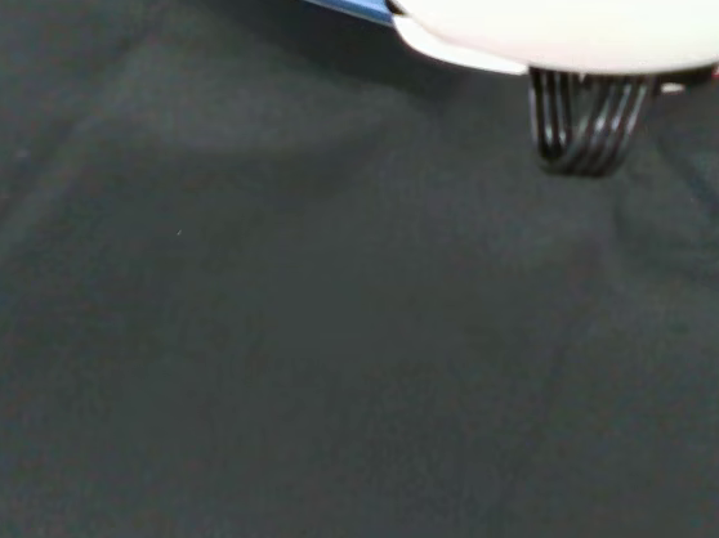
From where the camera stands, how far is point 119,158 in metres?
0.36

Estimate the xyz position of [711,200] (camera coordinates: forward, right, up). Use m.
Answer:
(0.314, 0.140, 0.027)

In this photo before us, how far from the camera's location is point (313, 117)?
1.168 feet

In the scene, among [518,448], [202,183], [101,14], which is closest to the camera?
[518,448]

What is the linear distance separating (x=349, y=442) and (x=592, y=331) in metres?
0.10

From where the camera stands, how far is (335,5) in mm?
350

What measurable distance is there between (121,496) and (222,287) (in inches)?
3.48

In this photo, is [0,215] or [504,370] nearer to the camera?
[504,370]

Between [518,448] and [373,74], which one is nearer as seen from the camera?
[518,448]

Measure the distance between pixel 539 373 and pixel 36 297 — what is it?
0.686 ft

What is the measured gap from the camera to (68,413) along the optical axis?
31.2 centimetres

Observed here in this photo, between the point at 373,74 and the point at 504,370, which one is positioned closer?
the point at 504,370

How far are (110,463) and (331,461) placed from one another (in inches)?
3.33

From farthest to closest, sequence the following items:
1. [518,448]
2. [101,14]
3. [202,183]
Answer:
[101,14] > [202,183] > [518,448]

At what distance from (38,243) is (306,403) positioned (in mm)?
143

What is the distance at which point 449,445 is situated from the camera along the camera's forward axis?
0.29 metres

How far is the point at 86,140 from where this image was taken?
36.7cm

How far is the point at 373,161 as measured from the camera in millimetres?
343

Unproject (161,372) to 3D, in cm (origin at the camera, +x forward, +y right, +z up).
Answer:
(31.4, -7.8, -4.1)

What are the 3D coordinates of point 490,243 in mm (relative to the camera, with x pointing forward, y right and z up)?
(319, 53, 10)

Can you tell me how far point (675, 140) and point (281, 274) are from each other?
0.565 feet

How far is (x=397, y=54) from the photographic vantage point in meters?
0.36

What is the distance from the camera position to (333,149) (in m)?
0.35
